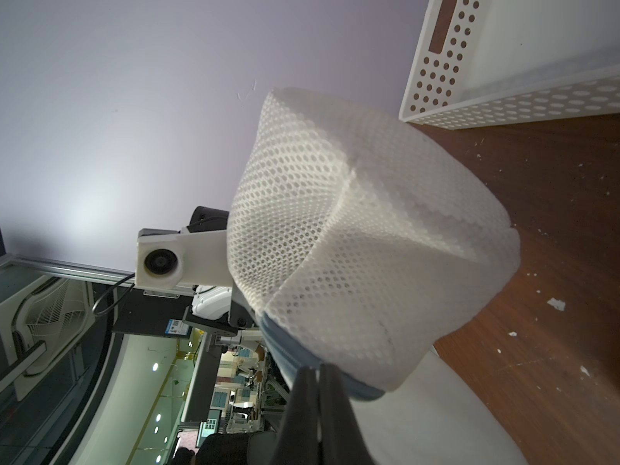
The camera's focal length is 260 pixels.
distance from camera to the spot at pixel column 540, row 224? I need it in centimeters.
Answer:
24.6
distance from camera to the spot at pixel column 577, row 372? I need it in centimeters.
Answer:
20.1
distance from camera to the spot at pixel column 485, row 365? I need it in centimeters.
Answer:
28.2
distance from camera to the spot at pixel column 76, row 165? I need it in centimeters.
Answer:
66.5
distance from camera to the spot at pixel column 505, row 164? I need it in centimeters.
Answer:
29.5
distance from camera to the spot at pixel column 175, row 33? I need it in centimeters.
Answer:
55.9
